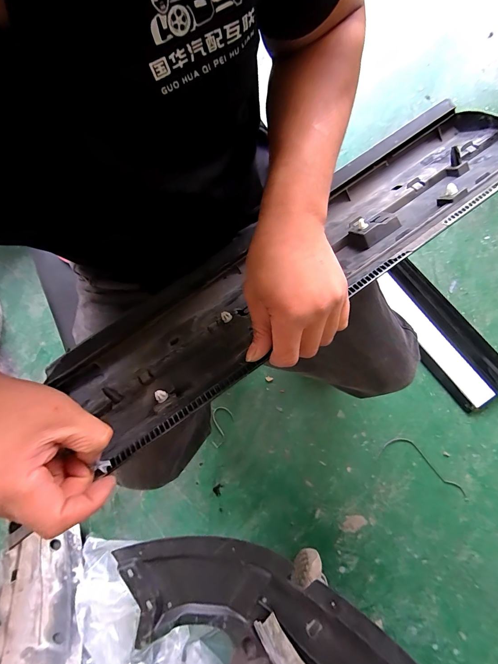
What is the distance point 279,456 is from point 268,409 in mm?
152

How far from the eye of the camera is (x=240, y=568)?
77.3 centimetres

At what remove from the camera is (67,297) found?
627 millimetres

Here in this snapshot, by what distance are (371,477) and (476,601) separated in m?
0.442

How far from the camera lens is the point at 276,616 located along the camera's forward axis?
70.2 centimetres

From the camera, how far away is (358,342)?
1.503 ft

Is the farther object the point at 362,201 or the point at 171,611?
the point at 171,611

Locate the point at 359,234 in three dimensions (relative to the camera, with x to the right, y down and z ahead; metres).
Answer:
(0.140, -0.124, 0.351)

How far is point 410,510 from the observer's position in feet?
3.020

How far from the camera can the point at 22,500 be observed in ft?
0.755

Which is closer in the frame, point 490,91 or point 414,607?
point 414,607

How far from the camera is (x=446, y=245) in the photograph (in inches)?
39.46

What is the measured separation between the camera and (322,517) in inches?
37.35

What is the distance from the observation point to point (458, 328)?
35.97 inches

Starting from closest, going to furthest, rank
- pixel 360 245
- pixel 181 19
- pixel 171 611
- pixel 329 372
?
1. pixel 181 19
2. pixel 360 245
3. pixel 329 372
4. pixel 171 611

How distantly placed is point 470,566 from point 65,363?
122.5cm

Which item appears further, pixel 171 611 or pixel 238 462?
pixel 238 462

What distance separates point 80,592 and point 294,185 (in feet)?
3.792

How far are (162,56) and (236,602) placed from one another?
97.6 centimetres

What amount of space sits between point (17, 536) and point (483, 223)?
135.5 centimetres

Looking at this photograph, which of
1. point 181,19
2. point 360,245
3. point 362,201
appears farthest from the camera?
point 362,201

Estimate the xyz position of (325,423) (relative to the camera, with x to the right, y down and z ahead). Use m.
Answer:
(0.260, 0.296, 0.978)

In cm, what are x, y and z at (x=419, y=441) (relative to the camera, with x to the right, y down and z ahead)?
(55.9, 34.9, 93.6)
